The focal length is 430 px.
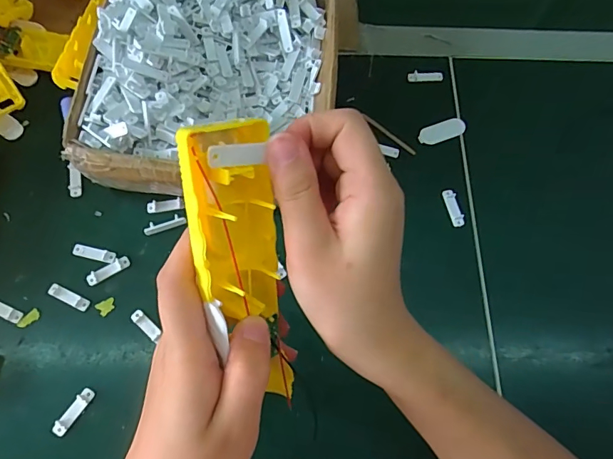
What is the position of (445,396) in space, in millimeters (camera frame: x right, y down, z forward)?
(70, 84, 218)

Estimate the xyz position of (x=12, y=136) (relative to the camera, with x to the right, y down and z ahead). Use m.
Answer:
(-0.286, -0.090, 0.420)

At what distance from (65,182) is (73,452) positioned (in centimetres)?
23.1

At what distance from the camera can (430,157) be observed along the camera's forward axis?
0.428m

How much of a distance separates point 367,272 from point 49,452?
0.300m

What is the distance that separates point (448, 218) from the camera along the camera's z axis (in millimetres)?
406

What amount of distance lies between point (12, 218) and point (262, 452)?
1.015ft

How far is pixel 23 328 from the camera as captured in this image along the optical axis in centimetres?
36.1

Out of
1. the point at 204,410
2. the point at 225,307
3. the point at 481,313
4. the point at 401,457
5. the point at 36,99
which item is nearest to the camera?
the point at 204,410

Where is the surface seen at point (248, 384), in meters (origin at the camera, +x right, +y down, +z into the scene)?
(-0.025, 0.068, 0.189)

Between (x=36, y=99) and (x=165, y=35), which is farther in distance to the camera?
(x=36, y=99)

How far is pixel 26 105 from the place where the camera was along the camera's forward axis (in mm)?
423

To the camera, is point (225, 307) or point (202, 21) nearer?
point (225, 307)

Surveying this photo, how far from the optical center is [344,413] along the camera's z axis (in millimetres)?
366

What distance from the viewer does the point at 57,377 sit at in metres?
0.347

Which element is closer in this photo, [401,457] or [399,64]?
[401,457]

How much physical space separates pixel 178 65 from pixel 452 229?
28.8 centimetres

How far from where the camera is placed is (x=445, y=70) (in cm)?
46.7

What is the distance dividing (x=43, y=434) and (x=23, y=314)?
0.098 m

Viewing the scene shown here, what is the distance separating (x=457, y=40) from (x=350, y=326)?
0.411m

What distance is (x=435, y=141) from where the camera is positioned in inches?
17.00

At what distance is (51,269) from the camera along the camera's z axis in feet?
1.237

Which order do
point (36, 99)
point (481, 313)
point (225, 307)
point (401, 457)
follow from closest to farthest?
point (225, 307), point (401, 457), point (481, 313), point (36, 99)
